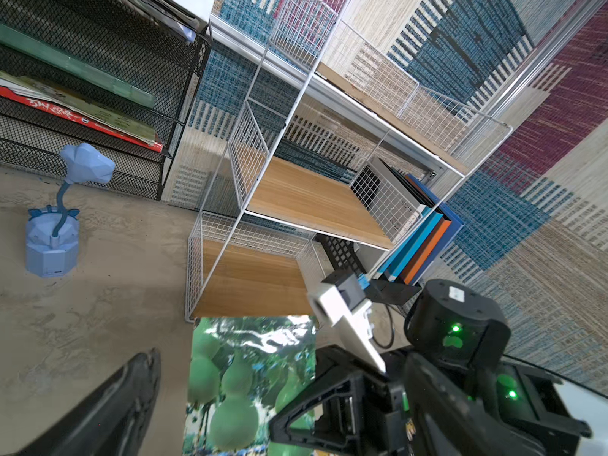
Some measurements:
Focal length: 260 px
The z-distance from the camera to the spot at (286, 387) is 0.222 m.
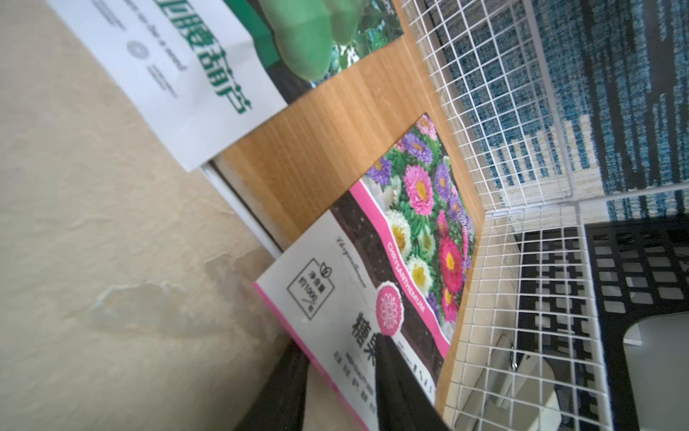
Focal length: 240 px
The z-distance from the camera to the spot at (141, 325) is 0.070 m.
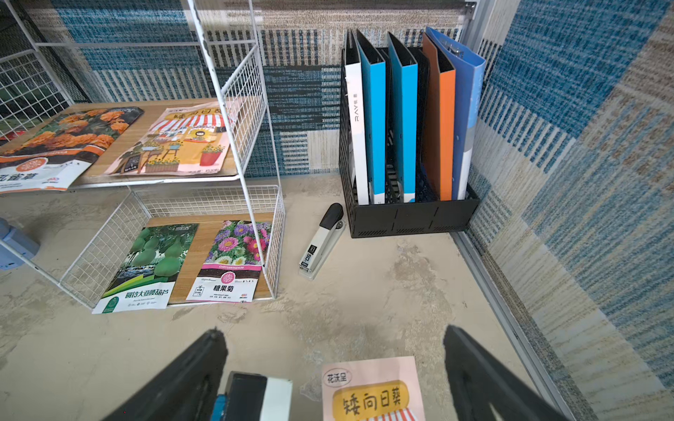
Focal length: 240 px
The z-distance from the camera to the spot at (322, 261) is 0.470 m.
